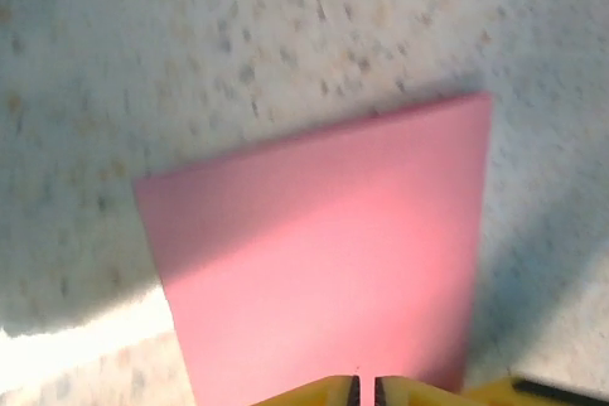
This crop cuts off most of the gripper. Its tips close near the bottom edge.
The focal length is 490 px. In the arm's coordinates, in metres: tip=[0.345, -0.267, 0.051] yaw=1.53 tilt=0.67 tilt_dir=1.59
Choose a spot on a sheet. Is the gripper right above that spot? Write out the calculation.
Sheet: pixel (336, 250)
Going straight down, the gripper lands at: (269, 304)
Gap right in the picture ≈ 0.020 m
Gap up in the picture ≈ 0.009 m
Picture right, in the arm's axes = (cos(yaw), sin(yaw)) = (cos(1.53), sin(1.53)) = (0.041, 0.999)
Picture up, in the arm's axes = (-sin(yaw), cos(yaw)) = (-0.999, 0.041)
Move = gap right × picture right + gap up × picture up = 0.020 × (0.041, 0.999) + 0.009 × (-0.999, 0.041) = (-0.008, 0.020) m
Target = tip + move = (0.345, -0.267) + (-0.008, 0.020) = (0.337, -0.247) m
Length of the move = √((-0.008)² + 0.020²) = 0.022 m
Lined up (within 0.02 m)? 0.022 ≥ 0.02, so no
